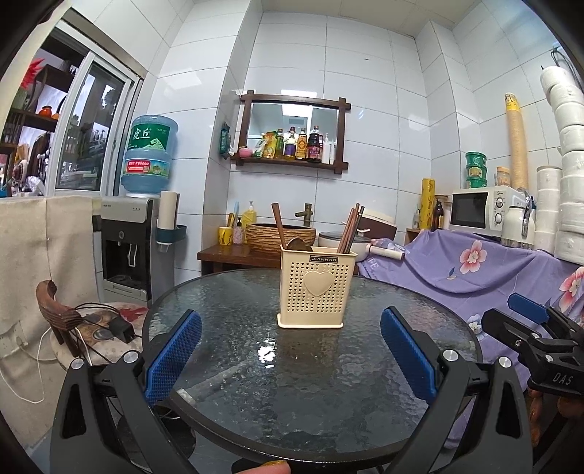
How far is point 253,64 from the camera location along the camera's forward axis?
1.309m

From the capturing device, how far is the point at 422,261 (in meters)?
1.003

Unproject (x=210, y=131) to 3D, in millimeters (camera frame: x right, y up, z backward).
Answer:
(-429, 600, -1014)

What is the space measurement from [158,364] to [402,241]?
1.676 meters

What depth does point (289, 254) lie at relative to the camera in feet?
1.291

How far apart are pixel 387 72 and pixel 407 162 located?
81.9 cm

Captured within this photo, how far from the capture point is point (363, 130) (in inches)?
54.92

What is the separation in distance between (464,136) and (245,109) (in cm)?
153.0

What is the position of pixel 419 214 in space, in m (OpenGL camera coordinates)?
(0.904, 0.222, -1.401)

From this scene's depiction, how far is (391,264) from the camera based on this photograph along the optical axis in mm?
1003

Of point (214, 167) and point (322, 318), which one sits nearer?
point (322, 318)

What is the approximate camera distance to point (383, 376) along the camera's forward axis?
0.899 feet

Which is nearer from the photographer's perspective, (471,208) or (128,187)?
(128,187)

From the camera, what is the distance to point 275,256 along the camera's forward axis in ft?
3.592

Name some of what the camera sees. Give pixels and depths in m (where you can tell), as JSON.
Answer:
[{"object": "cream utensil holder", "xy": [313, 288], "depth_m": 0.409}, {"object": "microwave", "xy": [475, 213], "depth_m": 0.876}, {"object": "round table", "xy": [226, 364], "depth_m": 0.285}, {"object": "darker wooden handle", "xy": [279, 225], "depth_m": 0.436}, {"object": "brown chopsticks", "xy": [350, 229], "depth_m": 0.470}, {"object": "water dispenser", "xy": [126, 248]}]

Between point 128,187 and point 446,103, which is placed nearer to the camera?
point 128,187

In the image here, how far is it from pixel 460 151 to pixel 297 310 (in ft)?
4.744

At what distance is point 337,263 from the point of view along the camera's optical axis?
15.93 inches
